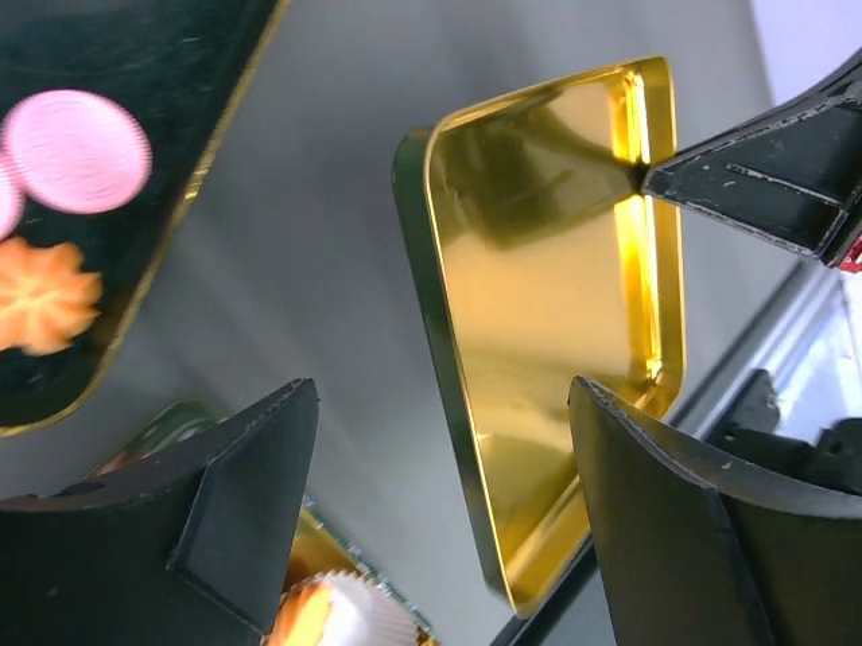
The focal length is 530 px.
If the photo were cut vertically halfway between the lid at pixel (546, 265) and the orange cookie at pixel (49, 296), would the orange cookie be on the left or right piece?
Answer:
Left.
In the camera's view, should the gripper head left or right to get from the orange cookie to the lid?
Answer:
Right.
